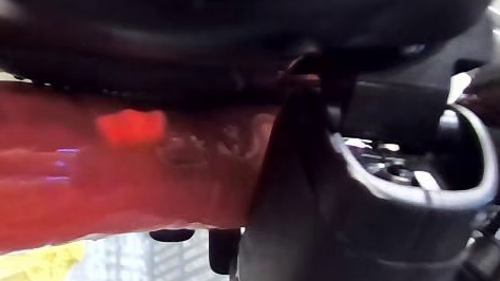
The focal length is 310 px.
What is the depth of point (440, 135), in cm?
5.6
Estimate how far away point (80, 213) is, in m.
0.069
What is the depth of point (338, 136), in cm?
5.1
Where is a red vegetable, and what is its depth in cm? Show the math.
Location: (11, 166)
Edges: (63, 96), (63, 241)
Size in the image = 241 − 96 = 145 px
Real size ≈ 3.2 cm
Depth = focal length × real size ÷ size in the image = 310 × 3.2 ÷ 145 = 6.8 cm
